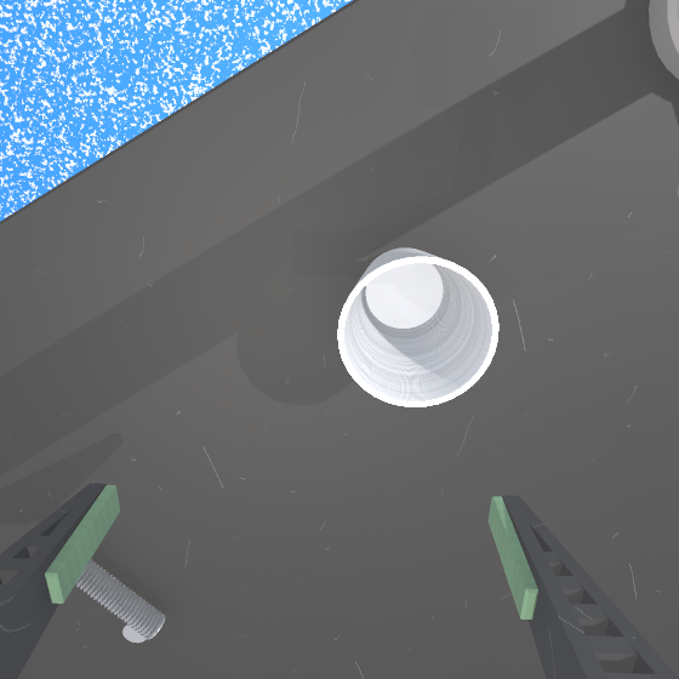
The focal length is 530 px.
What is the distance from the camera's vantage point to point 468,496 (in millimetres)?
375

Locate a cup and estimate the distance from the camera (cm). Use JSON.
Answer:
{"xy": [417, 329], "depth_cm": 32.4}

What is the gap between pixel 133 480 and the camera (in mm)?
379

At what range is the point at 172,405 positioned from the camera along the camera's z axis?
0.36 metres

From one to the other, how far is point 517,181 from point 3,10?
0.99m

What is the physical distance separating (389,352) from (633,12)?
0.21 m

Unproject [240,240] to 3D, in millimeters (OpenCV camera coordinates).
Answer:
(-59, -59, 317)

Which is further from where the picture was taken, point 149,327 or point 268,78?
point 149,327

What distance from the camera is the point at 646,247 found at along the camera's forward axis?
1.018 feet

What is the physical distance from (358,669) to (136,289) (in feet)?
1.15

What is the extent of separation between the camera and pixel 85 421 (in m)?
0.36

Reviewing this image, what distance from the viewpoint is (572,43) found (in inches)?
10.83

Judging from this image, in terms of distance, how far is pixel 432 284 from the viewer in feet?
1.04

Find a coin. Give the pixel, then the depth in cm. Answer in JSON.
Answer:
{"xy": [132, 634], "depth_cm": 42.9}

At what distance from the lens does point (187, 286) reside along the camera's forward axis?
0.33 meters

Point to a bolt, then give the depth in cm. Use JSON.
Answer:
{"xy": [120, 600], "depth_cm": 39.3}

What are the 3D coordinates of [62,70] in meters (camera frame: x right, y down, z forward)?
(-0.476, -0.461, 0.912)

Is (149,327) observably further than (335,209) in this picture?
Yes

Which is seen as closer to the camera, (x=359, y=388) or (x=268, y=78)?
(x=268, y=78)

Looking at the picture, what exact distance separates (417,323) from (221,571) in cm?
24.6
